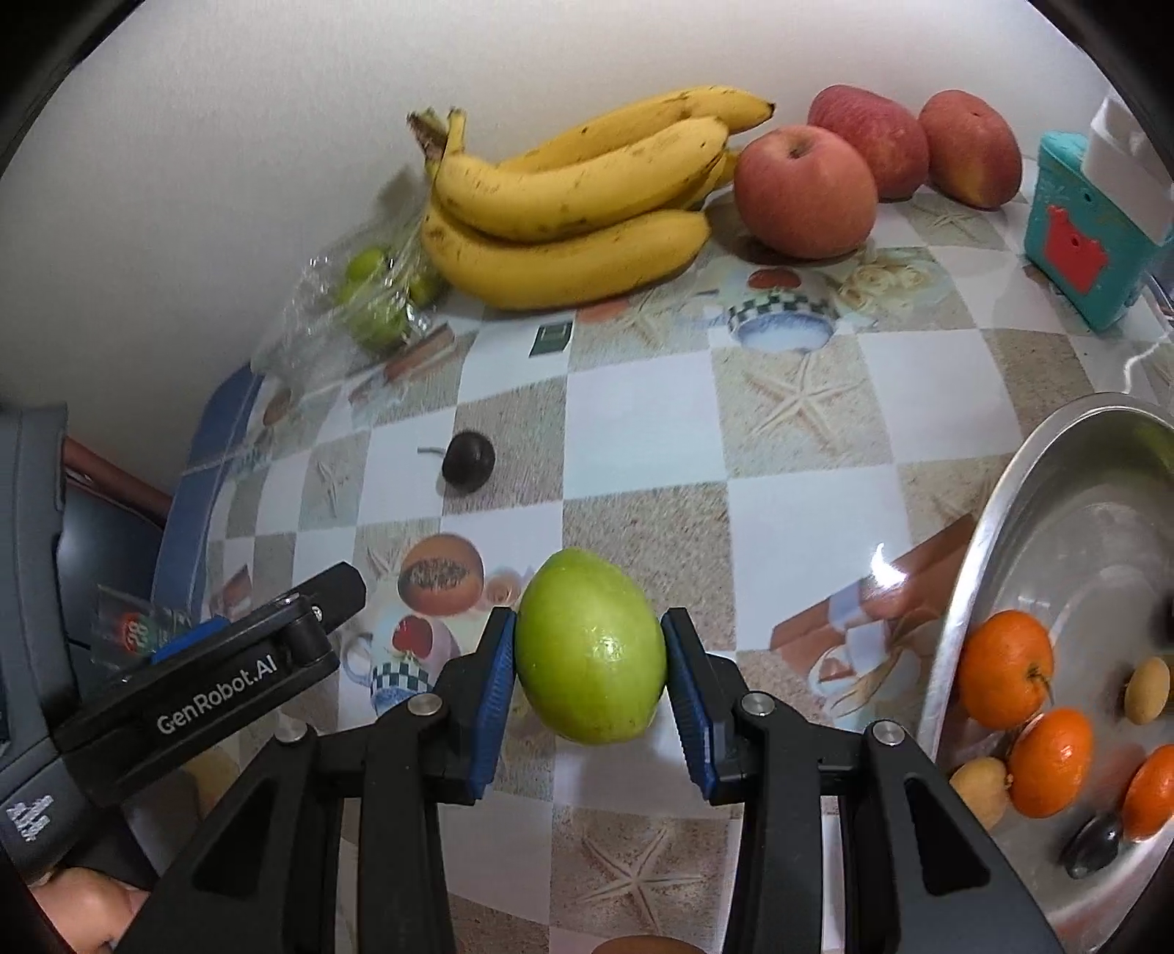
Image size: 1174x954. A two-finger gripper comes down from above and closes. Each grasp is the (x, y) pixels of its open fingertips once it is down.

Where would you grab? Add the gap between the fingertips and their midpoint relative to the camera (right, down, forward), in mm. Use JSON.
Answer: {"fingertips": [[449, 511], [508, 424]], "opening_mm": 48, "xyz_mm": [-48, -17, 201]}

